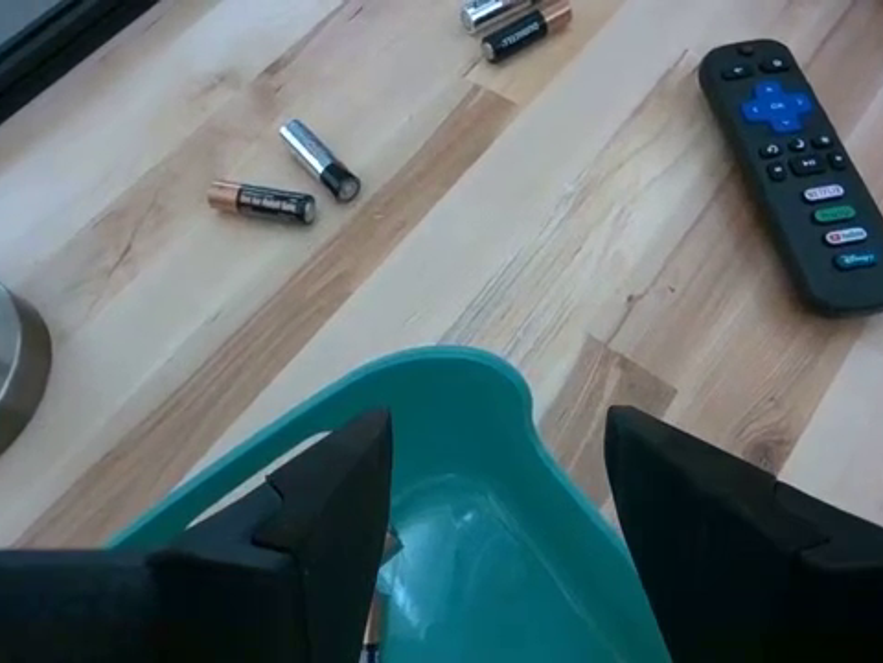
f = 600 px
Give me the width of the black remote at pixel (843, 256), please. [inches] 1.6
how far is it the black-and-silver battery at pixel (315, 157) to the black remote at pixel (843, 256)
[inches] 8.8
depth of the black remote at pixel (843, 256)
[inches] 8.8
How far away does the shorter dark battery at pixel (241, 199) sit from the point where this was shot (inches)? 10.6
